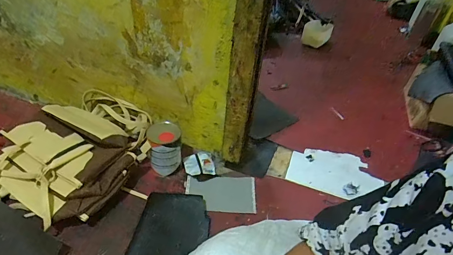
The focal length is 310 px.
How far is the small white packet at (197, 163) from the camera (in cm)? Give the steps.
Endpoints: (183, 163), (214, 163)
Actual size ≈ 9.5 cm
Size in the image = 214 - 183 = 31 px
Depth = focal length · actual size / size in the image = 310 · 9.5 / 31 = 95.0 cm
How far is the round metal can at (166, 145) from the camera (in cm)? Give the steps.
Endpoints: (165, 120), (164, 176)
Actual size ≈ 16.6 cm
Size in the image = √((165 - 164)² + (176 - 120)²) = 56 px
Depth = focal length · actual size / size in the image = 310 · 16.6 / 56 = 91.9 cm
